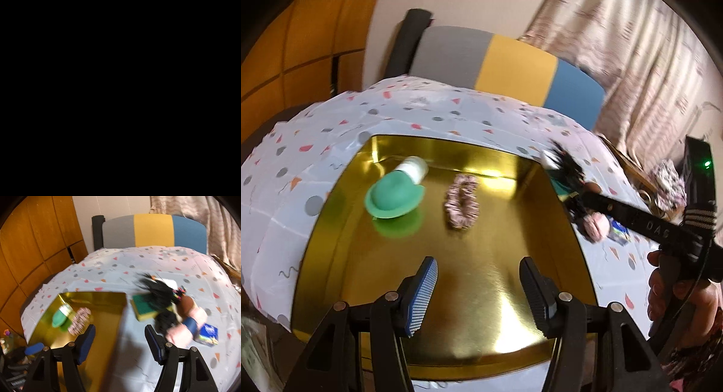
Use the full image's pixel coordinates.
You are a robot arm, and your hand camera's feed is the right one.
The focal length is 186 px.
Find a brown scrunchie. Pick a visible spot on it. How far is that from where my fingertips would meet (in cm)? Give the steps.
Where the fingertips would meet: pixel (477, 259), depth ≈ 13.1 cm
Brown scrunchie: pixel (462, 201), depth ≈ 23.1 cm
Ahead = object depth - fingertip depth = 23.1 - 13.1 = 10.0 cm
Right of the fingertips ≈ -1.8 cm
Down from the fingertips ≈ -4.6 cm
Total distance = √(ahead² + right² + down²) = √(10.0² + (-1.8)² + (-4.6)²) = 11.2 cm
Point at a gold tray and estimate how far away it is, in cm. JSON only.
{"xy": [482, 296], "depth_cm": 18.0}
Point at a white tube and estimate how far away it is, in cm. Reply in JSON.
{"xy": [414, 170], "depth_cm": 22.0}
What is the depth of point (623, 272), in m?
0.27
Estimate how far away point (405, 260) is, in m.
0.18
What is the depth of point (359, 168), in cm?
21.2
